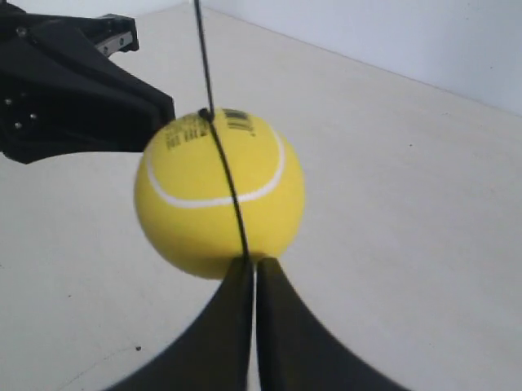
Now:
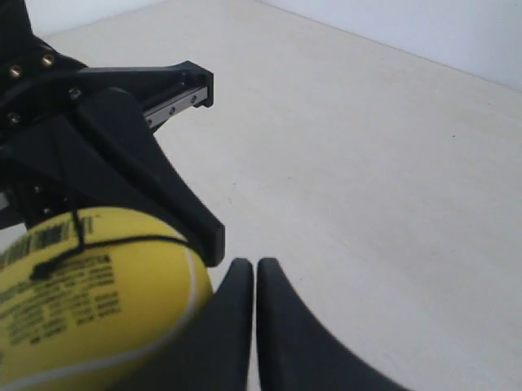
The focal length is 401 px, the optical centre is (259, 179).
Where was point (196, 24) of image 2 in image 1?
[168, 38]
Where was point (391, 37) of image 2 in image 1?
[355, 49]
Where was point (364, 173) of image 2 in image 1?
[324, 181]
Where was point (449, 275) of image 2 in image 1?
[400, 276]
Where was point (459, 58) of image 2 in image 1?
[418, 69]
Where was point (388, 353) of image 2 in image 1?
hidden
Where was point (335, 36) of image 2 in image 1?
[303, 49]
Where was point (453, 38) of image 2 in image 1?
[412, 50]
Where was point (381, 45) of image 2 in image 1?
[346, 57]
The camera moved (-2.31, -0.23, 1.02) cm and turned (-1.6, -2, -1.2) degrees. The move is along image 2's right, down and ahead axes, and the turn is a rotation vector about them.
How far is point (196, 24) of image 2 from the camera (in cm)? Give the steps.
In image 1: (168, 38)
Lens distortion: small
With the camera's turn undone = (168, 38) rotated by (1.6, 2, 1.2) degrees = (185, 25)
Parallax in x = 185 - 196 = -11 px
Pixels from centre = 185 - 259 = -74 px
Depth = (focal length * move right - pixels from centre * move ahead) / parallax = (401 * (-2.31) - (-74) * 1.02) / (-11) = (-926.31 - (-75.48)) / (-11) = -850.83 / (-11) = 77.3 cm
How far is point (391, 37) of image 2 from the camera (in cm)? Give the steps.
In image 1: (355, 49)
Lens distortion: small
With the camera's turn undone = (355, 49) rotated by (1.6, 2, 1.2) degrees = (374, 37)
Parallax in x = 374 - 391 = -17 px
Pixels from centre = 374 - 259 = 115 px
Depth = (focal length * move right - pixels from centre * move ahead) / parallax = (401 * (-2.31) - 115 * 1.02) / (-17) = (-926.31 - 117.3) / (-17) = -1043.61 / (-17) = 61.4 cm
